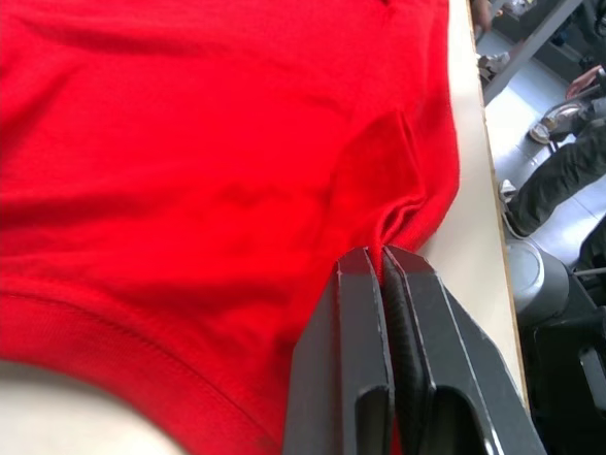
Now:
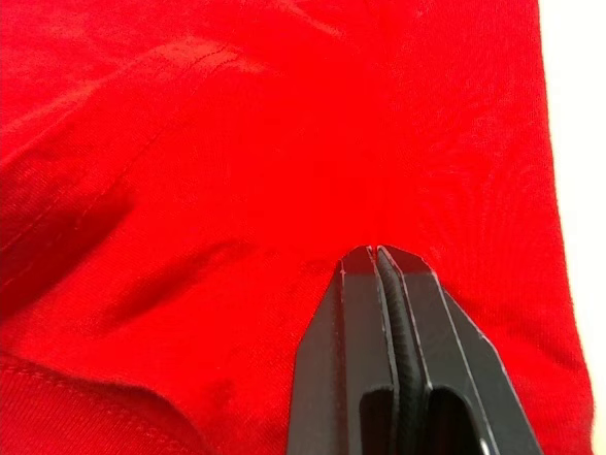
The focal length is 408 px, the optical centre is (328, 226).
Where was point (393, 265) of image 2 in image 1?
on the gripper
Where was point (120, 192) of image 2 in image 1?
[216, 235]
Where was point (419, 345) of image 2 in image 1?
on the gripper
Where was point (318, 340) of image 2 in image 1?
on the gripper
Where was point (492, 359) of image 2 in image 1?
on the gripper
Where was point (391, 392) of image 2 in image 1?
on the gripper
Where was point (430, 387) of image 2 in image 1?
on the gripper
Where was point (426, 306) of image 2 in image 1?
on the gripper
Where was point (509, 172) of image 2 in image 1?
hidden
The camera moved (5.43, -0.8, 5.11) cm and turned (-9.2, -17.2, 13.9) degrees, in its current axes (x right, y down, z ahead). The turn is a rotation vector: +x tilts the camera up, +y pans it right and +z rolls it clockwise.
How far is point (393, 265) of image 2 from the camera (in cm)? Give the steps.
In image 1: it moves with the camera, so can't triangulate
Estimated depth ≈ 7.7 cm
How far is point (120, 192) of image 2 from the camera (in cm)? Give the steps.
In image 1: (216, 235)
Lens distortion: small
With the camera's turn undone = (216, 235) rotated by (9.2, 17.2, -13.9) degrees = (337, 181)
Disparity in x = 337 - 120 = 217 px
Pixels from centre = 337 - 328 = 9 px
Depth = (focal length · move right - pixels from centre · move ahead) / disparity = (408 · 5.43 - 9 · 5.11) / 217 = (2215.44 - 45.99) / 217 = 2169.45 / 217 = 10.0 cm
